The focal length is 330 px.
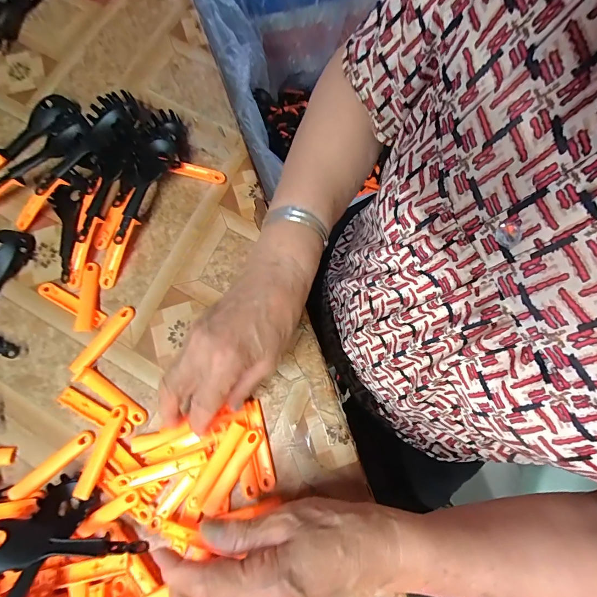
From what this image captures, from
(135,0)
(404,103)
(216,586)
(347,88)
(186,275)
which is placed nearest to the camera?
(216,586)

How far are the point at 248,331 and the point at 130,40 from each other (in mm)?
456

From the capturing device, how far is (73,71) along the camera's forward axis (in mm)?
449

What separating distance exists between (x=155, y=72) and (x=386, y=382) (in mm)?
467

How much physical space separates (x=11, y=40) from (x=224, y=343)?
1.763ft

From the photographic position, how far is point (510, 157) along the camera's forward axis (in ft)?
0.555

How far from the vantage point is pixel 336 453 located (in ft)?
0.935

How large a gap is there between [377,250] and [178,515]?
28.1cm

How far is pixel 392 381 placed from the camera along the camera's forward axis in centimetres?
30.8

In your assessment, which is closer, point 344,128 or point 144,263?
point 344,128

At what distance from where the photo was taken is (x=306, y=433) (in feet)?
0.957

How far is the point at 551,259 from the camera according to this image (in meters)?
0.160

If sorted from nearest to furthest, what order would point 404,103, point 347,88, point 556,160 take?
point 556,160
point 404,103
point 347,88

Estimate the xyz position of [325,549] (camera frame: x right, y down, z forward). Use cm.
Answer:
(1.7, 16.1, 20.1)

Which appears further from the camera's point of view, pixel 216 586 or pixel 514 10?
pixel 216 586

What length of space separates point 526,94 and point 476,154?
0.033 m

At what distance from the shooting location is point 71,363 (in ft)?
1.053

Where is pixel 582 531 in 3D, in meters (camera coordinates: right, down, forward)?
(0.208, 0.170, 0.221)

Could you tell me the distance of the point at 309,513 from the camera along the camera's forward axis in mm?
222

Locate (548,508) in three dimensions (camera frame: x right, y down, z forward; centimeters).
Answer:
(20.0, 16.8, 24.3)

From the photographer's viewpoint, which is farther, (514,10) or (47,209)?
(47,209)

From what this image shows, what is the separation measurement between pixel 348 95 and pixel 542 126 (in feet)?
0.632

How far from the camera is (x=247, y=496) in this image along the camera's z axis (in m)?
0.275
